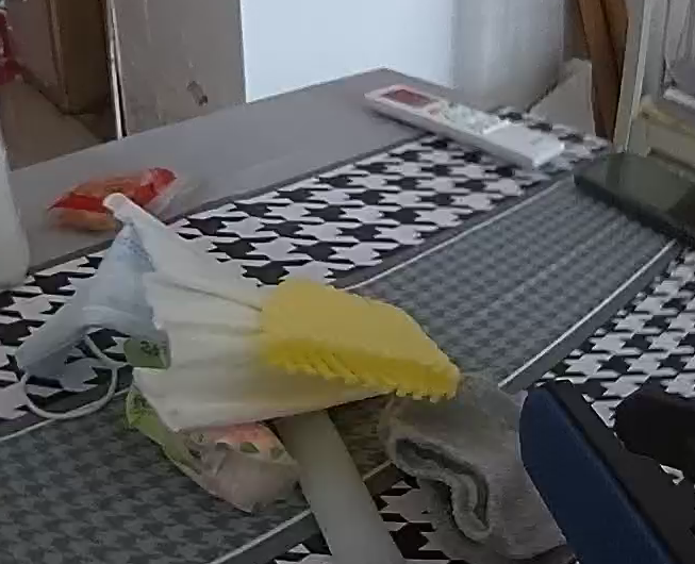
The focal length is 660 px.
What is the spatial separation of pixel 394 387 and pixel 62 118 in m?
2.846

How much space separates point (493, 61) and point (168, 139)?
1.710m

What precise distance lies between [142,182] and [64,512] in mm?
244

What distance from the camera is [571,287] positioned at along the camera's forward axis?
0.366 metres

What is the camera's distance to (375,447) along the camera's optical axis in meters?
0.271

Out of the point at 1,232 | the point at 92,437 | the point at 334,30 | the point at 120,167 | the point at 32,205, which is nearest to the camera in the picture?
the point at 92,437

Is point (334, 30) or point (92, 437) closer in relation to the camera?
point (92, 437)

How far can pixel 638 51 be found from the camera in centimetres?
133.5

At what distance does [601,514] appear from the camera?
0.087m

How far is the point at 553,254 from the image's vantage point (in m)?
0.397

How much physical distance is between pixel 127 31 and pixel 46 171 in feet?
5.331

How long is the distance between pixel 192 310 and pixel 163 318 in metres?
0.015

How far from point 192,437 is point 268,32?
1.354 m

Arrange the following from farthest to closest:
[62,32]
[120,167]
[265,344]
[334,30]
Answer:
[62,32] > [334,30] > [120,167] > [265,344]

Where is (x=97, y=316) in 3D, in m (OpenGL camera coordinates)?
(-0.093, -0.014, -0.234)

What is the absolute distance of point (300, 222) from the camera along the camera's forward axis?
425 millimetres

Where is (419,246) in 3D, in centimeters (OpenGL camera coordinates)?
(4.5, 2.1, -40.3)

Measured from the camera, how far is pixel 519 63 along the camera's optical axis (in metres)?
2.111

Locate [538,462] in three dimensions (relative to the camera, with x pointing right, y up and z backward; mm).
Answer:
(33, -32, -108)

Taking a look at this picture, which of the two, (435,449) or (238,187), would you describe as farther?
(238,187)

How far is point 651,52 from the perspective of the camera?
55.43 inches

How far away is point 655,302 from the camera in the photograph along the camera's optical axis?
355mm

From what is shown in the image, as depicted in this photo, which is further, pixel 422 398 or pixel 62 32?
pixel 62 32
